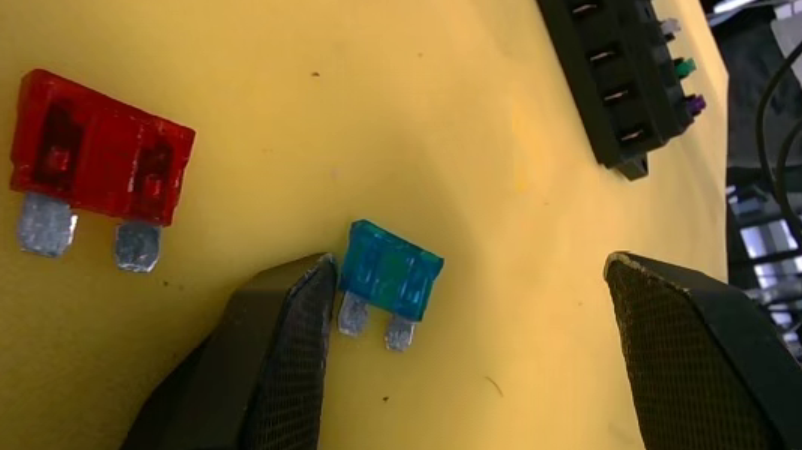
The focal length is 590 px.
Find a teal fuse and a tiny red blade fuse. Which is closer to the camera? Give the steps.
Teal fuse: at (391, 273), depth ≈ 10.4 cm
Tiny red blade fuse: at (90, 152), depth ≈ 6.9 cm
Depths: 6.9 < 10.4
Closer: tiny red blade fuse
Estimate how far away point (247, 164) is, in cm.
9.3
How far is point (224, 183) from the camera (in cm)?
8.9
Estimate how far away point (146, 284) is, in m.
0.078
